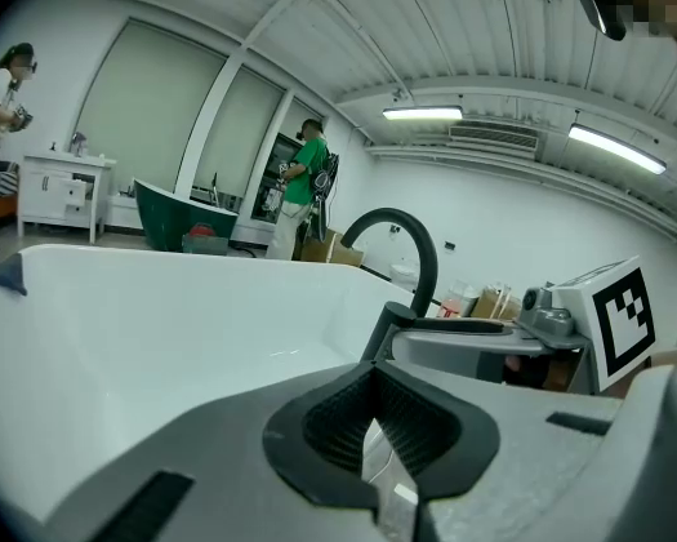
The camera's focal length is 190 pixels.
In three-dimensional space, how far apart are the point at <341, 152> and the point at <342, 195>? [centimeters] The distance is about 86.8cm.
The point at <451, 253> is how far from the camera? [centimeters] Estimated at 299.6cm.
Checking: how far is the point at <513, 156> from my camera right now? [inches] Close to 73.6in.
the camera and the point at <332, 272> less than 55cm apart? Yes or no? no
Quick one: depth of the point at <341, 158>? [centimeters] Roughly 354.9cm.
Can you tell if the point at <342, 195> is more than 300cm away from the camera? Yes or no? yes
